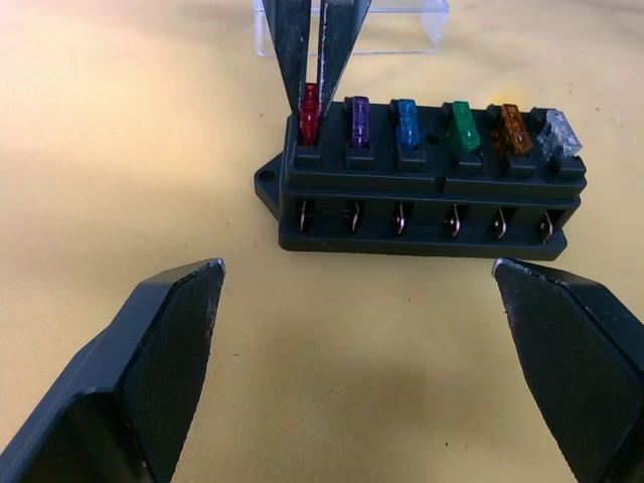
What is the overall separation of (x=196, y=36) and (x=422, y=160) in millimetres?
154

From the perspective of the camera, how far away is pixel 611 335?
0.064 m

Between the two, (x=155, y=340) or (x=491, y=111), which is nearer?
(x=155, y=340)

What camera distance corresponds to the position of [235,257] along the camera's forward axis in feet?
0.457

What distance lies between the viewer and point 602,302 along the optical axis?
71 millimetres

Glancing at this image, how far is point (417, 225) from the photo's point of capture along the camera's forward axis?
143 millimetres

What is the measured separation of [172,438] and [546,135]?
142mm

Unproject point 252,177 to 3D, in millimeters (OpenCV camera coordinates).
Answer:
(-28, -25, 161)

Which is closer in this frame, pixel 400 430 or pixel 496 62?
pixel 400 430

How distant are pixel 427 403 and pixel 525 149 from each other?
0.085 metres

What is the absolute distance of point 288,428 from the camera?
108mm

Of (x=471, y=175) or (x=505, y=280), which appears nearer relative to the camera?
(x=505, y=280)

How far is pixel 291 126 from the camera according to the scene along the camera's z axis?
0.137m

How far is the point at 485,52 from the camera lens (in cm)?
22.2

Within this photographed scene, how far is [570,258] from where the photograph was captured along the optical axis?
151mm

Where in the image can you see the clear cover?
(393, 30)

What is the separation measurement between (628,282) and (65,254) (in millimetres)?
198

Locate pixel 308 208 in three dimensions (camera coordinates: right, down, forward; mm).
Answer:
(-5, -11, 138)
